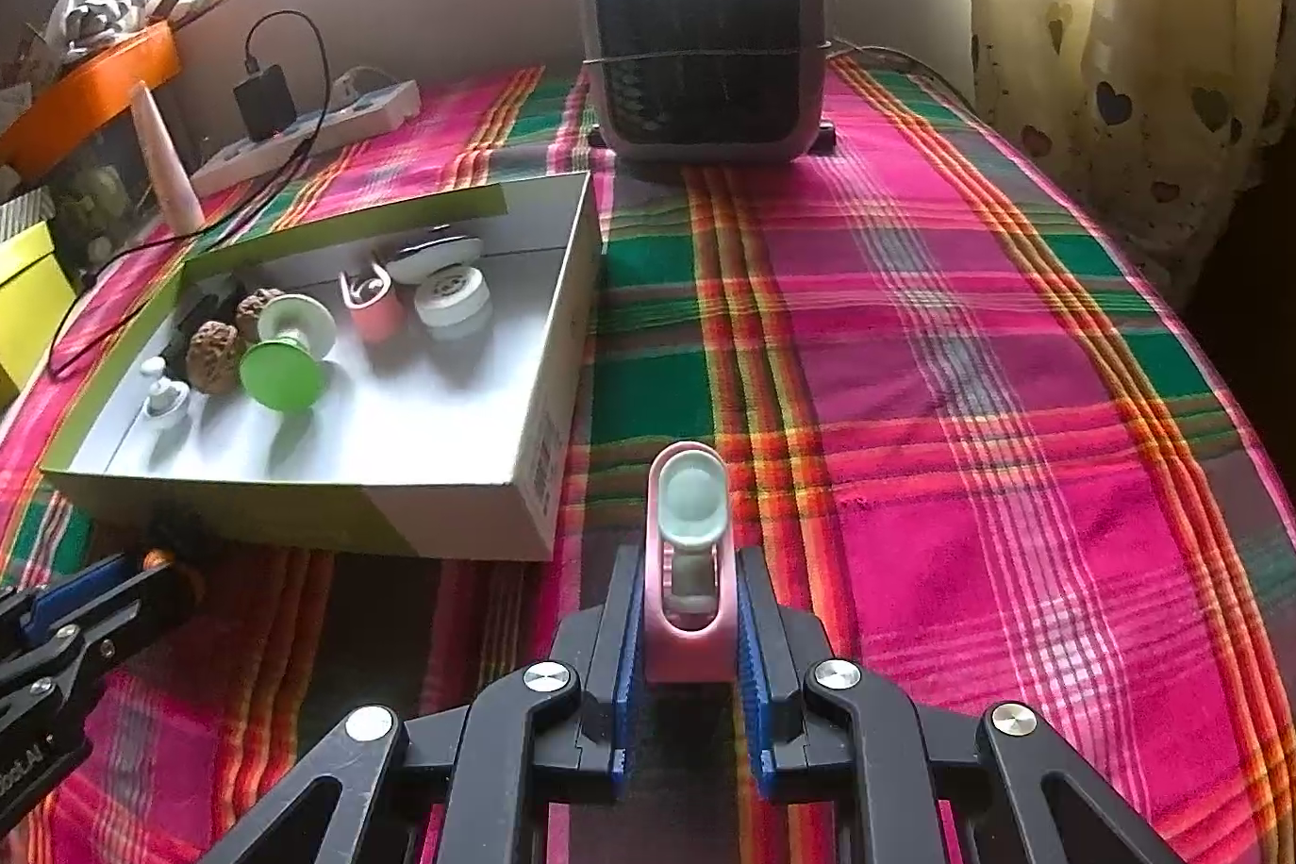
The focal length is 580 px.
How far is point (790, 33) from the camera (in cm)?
21.9
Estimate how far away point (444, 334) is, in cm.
20.5
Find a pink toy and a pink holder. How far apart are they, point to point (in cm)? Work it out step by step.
Pink toy: pixel (689, 533), depth ≈ 11.3 cm
Pink holder: pixel (678, 656), depth ≈ 10.3 cm
Offset in the image plane ≈ 2.2 cm
Depth offset = 11.3 − 10.3 = 1.0 cm
Distance = √(offset in the image plane² + depth offset²) = √(2.2² + 1.0²) = 2.4 cm
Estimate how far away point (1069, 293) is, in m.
0.21
